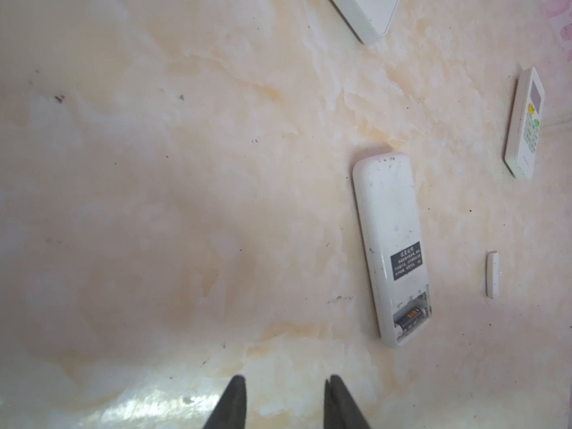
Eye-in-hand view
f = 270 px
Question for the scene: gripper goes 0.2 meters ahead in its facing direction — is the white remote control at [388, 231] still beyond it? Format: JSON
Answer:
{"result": false}
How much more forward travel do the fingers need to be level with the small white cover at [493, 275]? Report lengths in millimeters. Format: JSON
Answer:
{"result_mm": 194}
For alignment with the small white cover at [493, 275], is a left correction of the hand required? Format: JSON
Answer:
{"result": false}
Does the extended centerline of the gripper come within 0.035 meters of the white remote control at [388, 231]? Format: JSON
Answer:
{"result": false}
